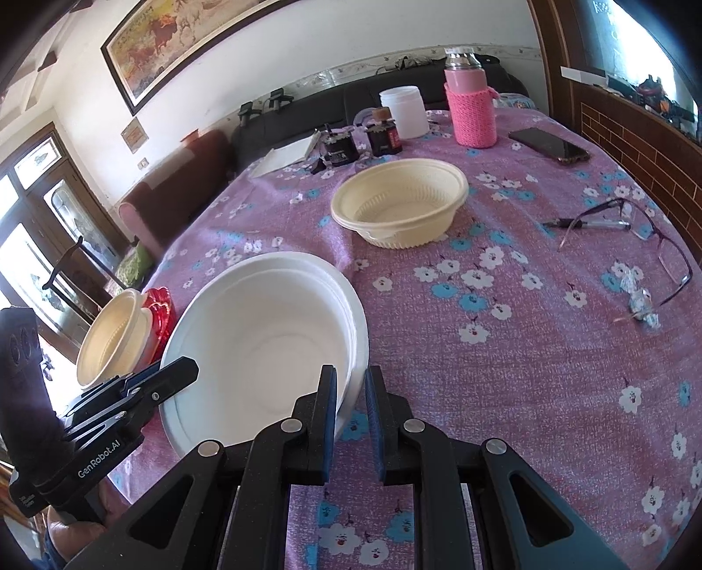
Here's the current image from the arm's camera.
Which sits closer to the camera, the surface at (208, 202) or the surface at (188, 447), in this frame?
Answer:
The surface at (188, 447).
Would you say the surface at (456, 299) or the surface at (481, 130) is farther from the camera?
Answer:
The surface at (481, 130).
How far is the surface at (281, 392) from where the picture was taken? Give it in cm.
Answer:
18.7 cm.
